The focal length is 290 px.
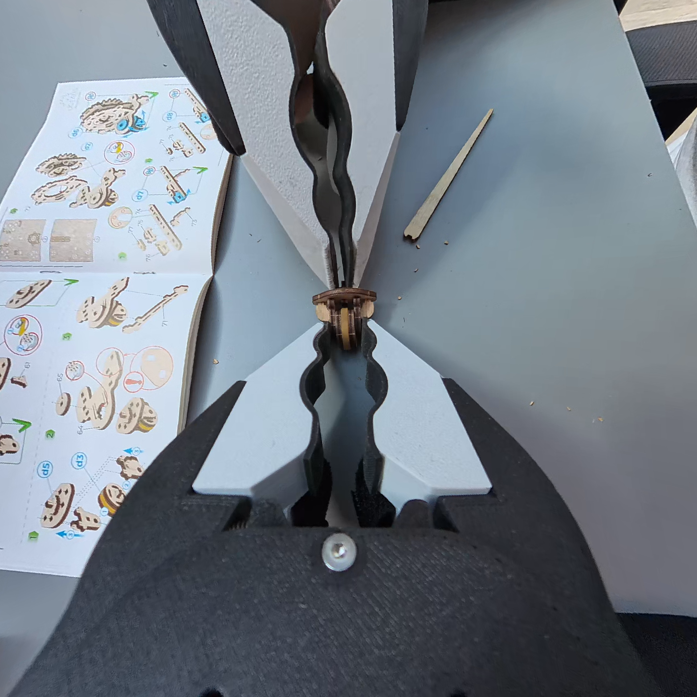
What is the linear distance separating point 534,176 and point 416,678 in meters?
0.222

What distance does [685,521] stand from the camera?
126 mm

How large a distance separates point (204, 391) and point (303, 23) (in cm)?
16.9

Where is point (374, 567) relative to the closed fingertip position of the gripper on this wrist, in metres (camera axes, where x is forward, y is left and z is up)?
(-0.104, -0.005, -0.050)

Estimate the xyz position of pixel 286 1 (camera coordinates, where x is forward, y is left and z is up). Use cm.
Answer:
(11.2, 2.4, 13.2)

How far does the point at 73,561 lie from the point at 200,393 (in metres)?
0.093

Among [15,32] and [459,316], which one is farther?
[15,32]

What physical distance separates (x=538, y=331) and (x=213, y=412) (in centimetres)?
15.5

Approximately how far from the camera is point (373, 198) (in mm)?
121

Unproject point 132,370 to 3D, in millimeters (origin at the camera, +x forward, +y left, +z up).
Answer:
(149, 110, -11)

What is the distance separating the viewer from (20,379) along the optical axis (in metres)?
0.151

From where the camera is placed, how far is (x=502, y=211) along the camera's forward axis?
0.169 metres

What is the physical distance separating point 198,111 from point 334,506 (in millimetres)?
263

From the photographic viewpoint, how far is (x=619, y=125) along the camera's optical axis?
0.582ft

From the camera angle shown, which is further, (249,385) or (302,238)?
(302,238)

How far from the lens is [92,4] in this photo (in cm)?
23.7

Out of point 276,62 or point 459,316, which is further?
point 459,316

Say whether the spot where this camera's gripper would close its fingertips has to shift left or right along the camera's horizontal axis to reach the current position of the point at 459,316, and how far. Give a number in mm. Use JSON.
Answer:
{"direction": "right", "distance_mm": 60}

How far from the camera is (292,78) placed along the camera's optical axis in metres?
0.101

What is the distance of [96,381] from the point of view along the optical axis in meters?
0.149

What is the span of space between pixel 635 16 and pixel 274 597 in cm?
209.9

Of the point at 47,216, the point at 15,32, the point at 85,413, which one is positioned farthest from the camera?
the point at 15,32

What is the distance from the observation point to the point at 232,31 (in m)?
0.093

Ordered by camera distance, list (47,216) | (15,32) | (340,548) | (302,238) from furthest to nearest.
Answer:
(15,32) > (47,216) > (302,238) > (340,548)

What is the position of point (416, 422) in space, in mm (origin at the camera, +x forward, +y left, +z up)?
(79, -18, -20)

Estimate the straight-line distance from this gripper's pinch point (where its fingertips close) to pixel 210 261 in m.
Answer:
0.089

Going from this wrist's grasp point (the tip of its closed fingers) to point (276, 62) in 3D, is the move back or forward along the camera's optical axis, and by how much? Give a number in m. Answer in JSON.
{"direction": "back", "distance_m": 0.054}
